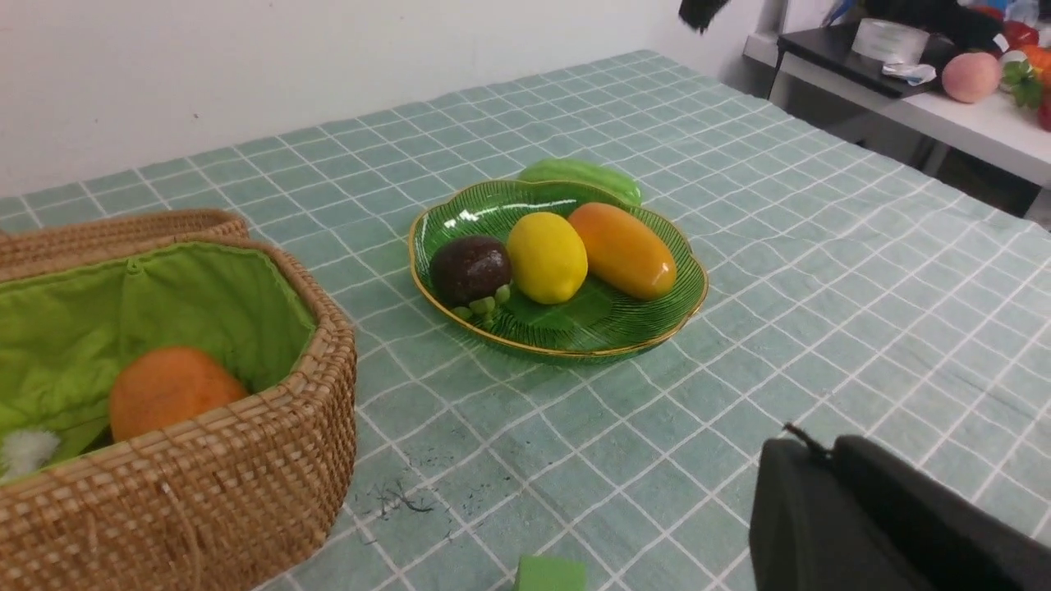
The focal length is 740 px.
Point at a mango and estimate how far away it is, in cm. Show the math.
Location: (629, 255)
Edges: (569, 216), (673, 285)
Apparent size = sqrt((673 - 569)^2 + (285 - 216)^2) = 125 px
Actual size: about 10.5 cm
Depth = focal length * actual size / apparent size = 740 * 10.5 / 125 = 62.2 cm
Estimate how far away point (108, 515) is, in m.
0.302
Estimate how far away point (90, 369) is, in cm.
41.8
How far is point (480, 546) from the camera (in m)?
0.425
